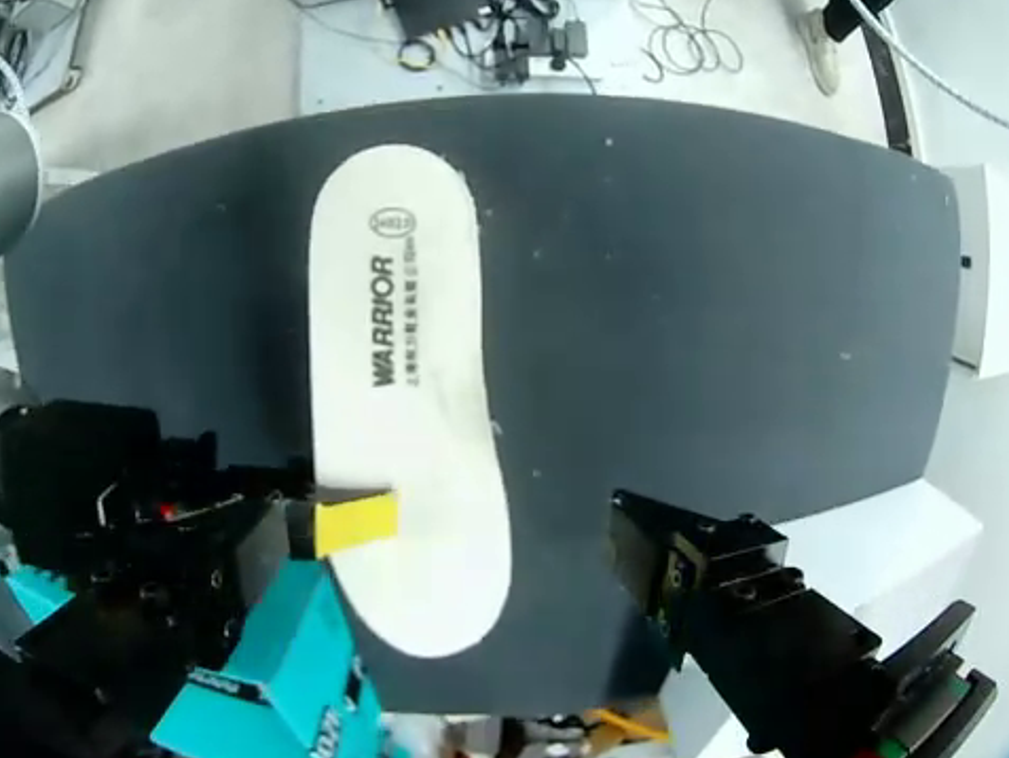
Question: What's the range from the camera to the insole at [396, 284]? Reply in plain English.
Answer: The estimated depth of the insole at [396, 284] from the camera is 17.0 centimeters.

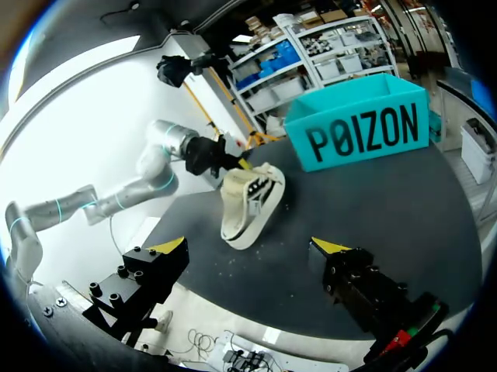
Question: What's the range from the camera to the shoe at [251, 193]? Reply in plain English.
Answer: The estimated depth of the shoe at [251, 193] from the camera is 37.3 centimeters.

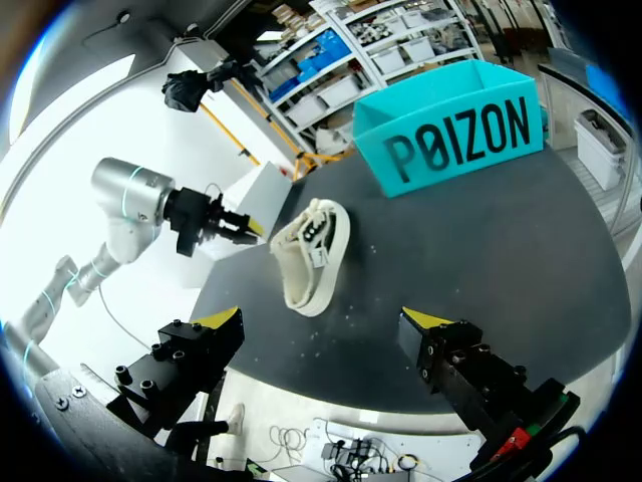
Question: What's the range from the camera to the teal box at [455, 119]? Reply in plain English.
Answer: The estimated depth of the teal box at [455, 119] from the camera is 26.3 centimeters.

